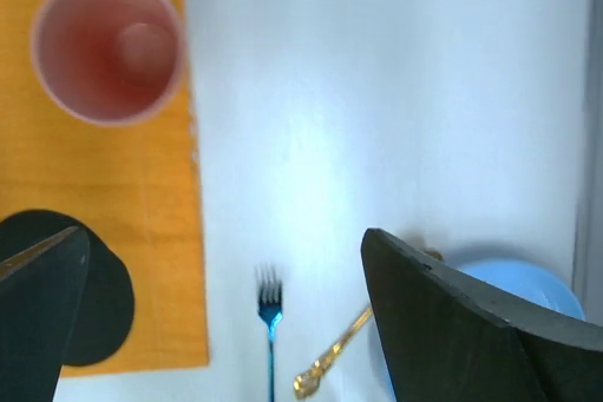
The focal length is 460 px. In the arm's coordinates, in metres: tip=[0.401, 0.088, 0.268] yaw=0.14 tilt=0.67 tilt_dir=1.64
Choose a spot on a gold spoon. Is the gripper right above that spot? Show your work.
Gold spoon: pixel (307, 383)
Going straight down, the gripper lands at: (209, 132)
Gap right in the picture ≈ 0.099 m
Gap up in the picture ≈ -0.255 m
Picture right, in the arm's axes = (cos(yaw), sin(yaw)) = (cos(0.14), sin(0.14)) = (0.990, 0.140)
Picture up, in the arm's axes = (-sin(yaw), cos(yaw)) = (-0.140, 0.990)
Move = gap right × picture right + gap up × picture up = 0.099 × (0.990, 0.140) + (-0.255) × (-0.140, 0.990) = (0.134, -0.239) m
Goal = tip + move = (0.401, 0.088) + (0.134, -0.239) = (0.535, -0.151) m
Distance to move = √(0.134² + (-0.239)²) = 0.274 m
Lined up (within 0.02 m)? 0.274 ≥ 0.02, so no
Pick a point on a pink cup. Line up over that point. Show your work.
Pink cup: pixel (107, 43)
Going straight down, the gripper lands at: (209, 132)
Gap right in the picture ≈ -0.080 m
Gap up in the picture ≈ 0.074 m
Picture right, in the arm's axes = (cos(yaw), sin(yaw)) = (cos(0.14), sin(0.14)) = (0.990, 0.140)
Picture up, in the arm's axes = (-sin(yaw), cos(yaw)) = (-0.140, 0.990)
Move = gap right × picture right + gap up × picture up = -0.080 × (0.990, 0.140) + 0.074 × (-0.140, 0.990) = (-0.090, 0.062) m
Goal = tip + move = (0.401, 0.088) + (-0.090, 0.062) = (0.311, 0.150) m
Distance to move = √((-0.090)² + 0.062²) = 0.109 m
Lined up before moving (within 0.02 m)? 0.109 ≥ 0.02, so no
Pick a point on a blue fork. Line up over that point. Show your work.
Blue fork: pixel (270, 289)
Going straight down, the gripper lands at: (209, 132)
Gap right in the picture ≈ 0.059 m
Gap up in the picture ≈ -0.150 m
Picture right, in the arm's axes = (cos(yaw), sin(yaw)) = (cos(0.14), sin(0.14)) = (0.990, 0.140)
Picture up, in the arm's axes = (-sin(yaw), cos(yaw)) = (-0.140, 0.990)
Move = gap right × picture right + gap up × picture up = 0.059 × (0.990, 0.140) + (-0.150) × (-0.140, 0.990) = (0.079, -0.140) m
Goal = tip + move = (0.401, 0.088) + (0.079, -0.140) = (0.480, -0.052) m
Distance to move = √(0.079² + (-0.140)²) = 0.161 m
Lined up before moving (within 0.02 m)? 0.161 ≥ 0.02, so no
